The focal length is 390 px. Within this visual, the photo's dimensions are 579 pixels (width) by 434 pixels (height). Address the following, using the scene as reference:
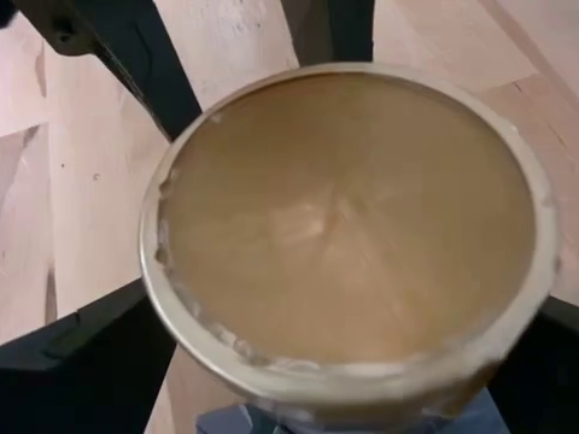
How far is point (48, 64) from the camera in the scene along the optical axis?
0.25 meters

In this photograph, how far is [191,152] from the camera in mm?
78

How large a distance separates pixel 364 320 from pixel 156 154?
0.17m

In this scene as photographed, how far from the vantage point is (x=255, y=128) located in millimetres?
83

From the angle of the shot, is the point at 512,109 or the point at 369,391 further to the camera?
the point at 512,109

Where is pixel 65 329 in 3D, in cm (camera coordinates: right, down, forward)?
(-3.8, 1.9, 6.6)

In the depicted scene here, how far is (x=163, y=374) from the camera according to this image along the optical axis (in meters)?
0.09

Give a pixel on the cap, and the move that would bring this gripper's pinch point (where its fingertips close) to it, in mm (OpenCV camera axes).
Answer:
[348,217], offset (3, -18, -30)

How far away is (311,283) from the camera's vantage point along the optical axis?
73mm

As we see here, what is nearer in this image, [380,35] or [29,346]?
[29,346]

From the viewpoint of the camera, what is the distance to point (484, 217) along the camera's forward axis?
7.0 cm

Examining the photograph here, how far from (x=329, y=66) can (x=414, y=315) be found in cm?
5.3

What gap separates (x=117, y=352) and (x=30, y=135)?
20.6cm

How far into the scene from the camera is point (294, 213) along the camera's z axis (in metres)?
0.08

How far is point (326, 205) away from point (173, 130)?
42mm

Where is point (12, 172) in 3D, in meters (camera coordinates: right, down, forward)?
(-0.152, -0.024, 0.211)

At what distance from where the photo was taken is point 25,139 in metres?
0.22

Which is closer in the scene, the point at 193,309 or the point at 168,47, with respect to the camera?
the point at 193,309
